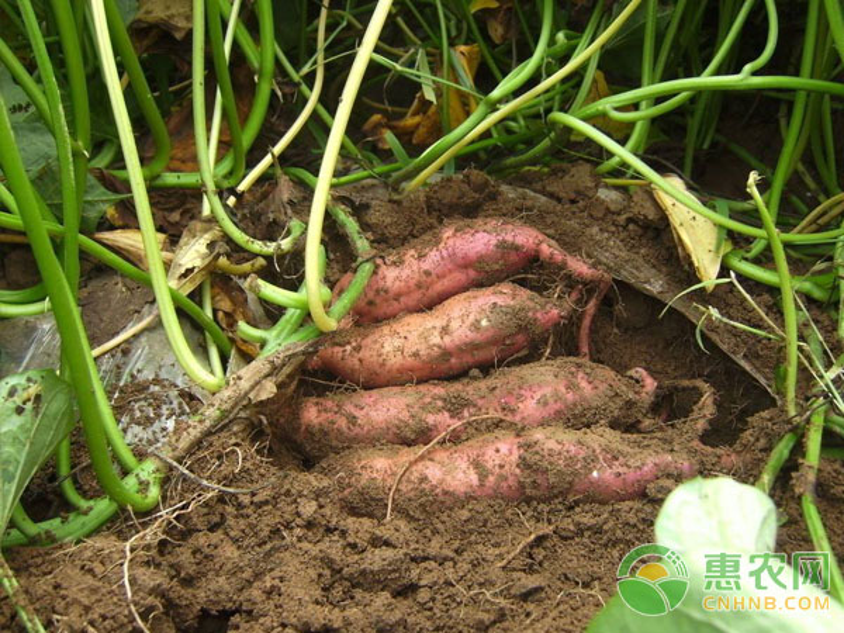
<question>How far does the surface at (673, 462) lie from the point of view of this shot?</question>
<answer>around 54.7 cm</answer>
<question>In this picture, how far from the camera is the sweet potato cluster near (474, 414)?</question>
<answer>around 57.9 cm</answer>
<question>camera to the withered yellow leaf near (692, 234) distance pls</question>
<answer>around 61.6 cm</answer>
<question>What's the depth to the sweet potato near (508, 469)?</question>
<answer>around 54.9 cm</answer>
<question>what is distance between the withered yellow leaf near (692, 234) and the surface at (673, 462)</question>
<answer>around 13.5 cm</answer>
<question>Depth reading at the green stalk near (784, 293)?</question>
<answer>around 54.4 cm</answer>
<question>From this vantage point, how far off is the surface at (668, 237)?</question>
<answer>around 63.1 cm</answer>
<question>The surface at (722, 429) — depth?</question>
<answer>around 60.1 cm</answer>
